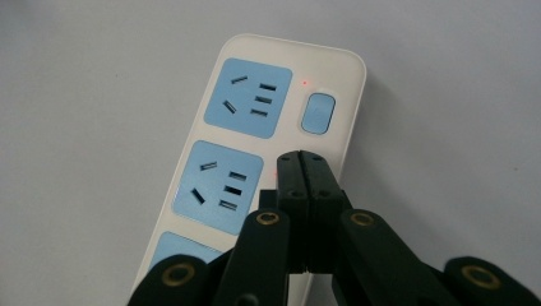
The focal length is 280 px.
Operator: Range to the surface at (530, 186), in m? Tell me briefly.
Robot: 0.120 metres.
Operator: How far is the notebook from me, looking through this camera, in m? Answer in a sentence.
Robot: I can't answer that: there isn't a notebook in the photo.
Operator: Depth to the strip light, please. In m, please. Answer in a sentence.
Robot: I can't find the strip light in this picture.
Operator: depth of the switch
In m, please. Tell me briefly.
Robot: Roughly 0.117 metres.
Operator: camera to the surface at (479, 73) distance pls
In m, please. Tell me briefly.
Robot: Roughly 0.134 metres.
